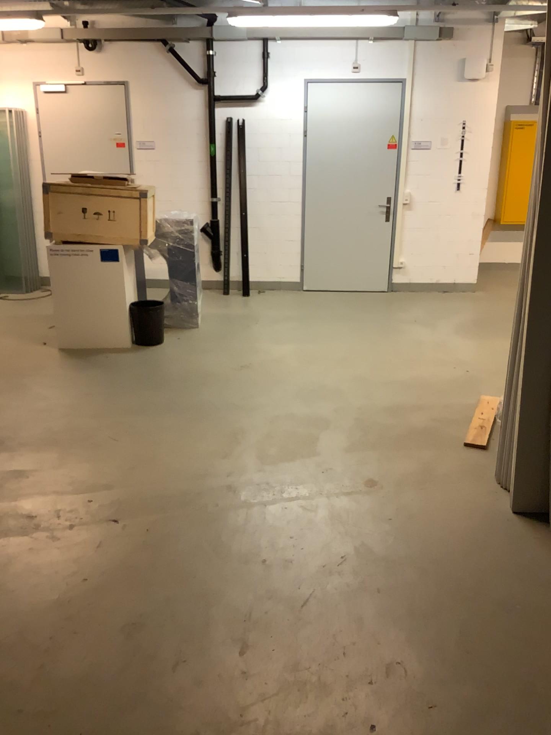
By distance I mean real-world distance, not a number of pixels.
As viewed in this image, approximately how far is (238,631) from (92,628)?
1.71 ft

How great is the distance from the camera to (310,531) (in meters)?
2.74

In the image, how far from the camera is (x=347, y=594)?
2.34 metres

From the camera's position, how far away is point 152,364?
484cm

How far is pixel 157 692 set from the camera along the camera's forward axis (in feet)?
6.33

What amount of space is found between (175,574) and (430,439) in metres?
1.78

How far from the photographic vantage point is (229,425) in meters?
3.78

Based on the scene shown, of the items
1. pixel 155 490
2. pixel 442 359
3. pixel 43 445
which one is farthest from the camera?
pixel 442 359

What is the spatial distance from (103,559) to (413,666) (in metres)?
1.29

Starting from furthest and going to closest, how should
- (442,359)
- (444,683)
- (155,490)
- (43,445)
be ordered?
(442,359) → (43,445) → (155,490) → (444,683)

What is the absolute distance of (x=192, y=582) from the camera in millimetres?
2408

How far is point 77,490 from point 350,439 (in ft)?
5.03

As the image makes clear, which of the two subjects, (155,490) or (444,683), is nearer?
(444,683)

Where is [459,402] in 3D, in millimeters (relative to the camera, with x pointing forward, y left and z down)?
(4160, -1252, 288)

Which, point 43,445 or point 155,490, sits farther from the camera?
point 43,445

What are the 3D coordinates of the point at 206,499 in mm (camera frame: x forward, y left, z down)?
(2982, 329, 680)

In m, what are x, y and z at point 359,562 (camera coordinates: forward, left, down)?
(2.52, -0.35, 0.83)

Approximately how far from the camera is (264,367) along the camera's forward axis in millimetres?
4773

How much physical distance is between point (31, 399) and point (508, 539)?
3088 mm

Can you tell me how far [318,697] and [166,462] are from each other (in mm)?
1670

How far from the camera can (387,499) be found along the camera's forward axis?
2977 mm

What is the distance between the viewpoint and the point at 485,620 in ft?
7.27
